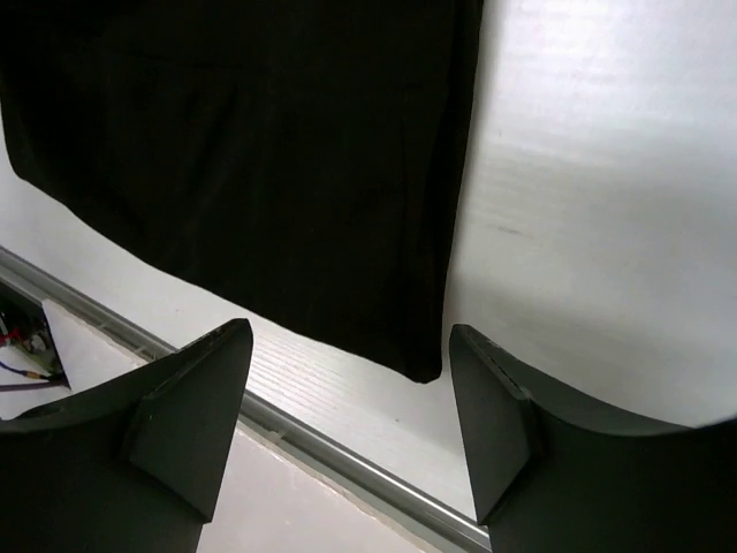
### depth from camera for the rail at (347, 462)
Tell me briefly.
Approximately 27.4 cm.

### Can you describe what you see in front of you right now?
A piece of black fabric lies on a pale surface, with one corner pointing down between my dark gripper fingers. A metallic strip runs diagonally along the edge of the surface. At the far left there is a dark gap with what look like some wires in it.

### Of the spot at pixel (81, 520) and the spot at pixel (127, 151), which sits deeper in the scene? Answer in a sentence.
The spot at pixel (127, 151) is more distant.

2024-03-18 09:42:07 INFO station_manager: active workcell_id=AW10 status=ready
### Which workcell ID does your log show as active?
The active workcell ID is AW10.

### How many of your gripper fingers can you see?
I can see two of my gripper fingers.

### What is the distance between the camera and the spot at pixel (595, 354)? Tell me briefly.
Depth: 16.2 cm.

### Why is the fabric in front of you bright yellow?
The fabric isn't yellow; it's black.

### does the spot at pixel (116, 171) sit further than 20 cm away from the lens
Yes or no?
Yes

